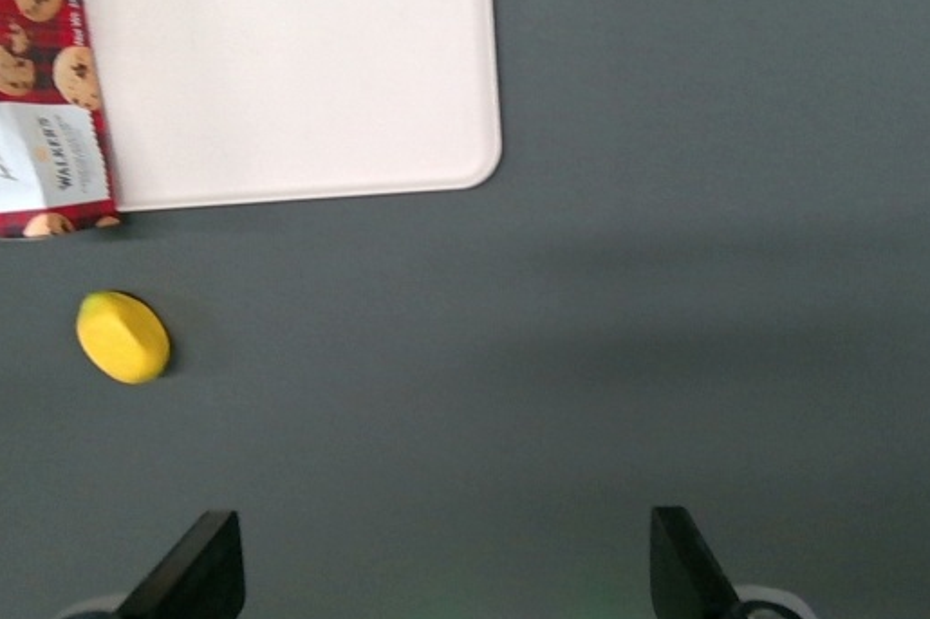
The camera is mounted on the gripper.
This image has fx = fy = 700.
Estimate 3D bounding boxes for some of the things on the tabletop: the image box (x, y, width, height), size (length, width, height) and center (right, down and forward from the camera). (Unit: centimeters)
yellow lemon: [76, 291, 94, 93]; [8.2, 5.5, 3.1]; [-28.2, 2.0, 59.7] cm

